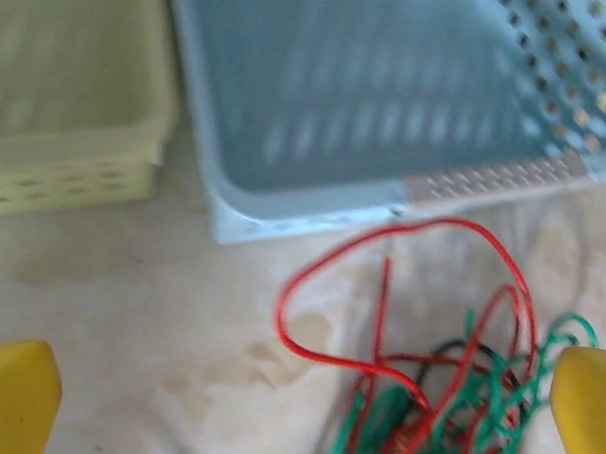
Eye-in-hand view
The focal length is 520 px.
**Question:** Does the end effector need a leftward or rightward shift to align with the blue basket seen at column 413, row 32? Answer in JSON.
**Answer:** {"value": "right"}

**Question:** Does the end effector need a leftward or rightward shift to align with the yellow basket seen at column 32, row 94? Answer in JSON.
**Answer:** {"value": "left"}

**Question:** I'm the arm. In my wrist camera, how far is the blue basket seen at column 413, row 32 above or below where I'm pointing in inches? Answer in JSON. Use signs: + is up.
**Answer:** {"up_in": 0.6}

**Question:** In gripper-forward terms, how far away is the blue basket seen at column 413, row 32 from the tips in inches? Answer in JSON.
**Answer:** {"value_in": 9.8}

